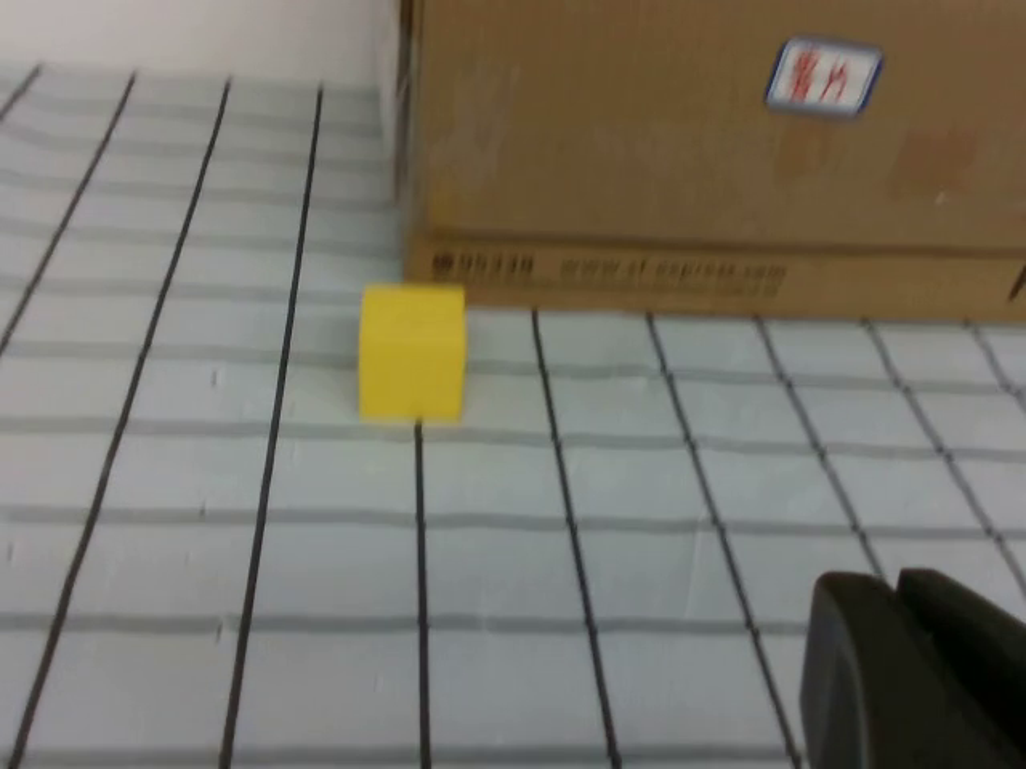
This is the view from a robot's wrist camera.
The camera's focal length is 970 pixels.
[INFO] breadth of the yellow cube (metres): 0.037
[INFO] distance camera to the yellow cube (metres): 0.346
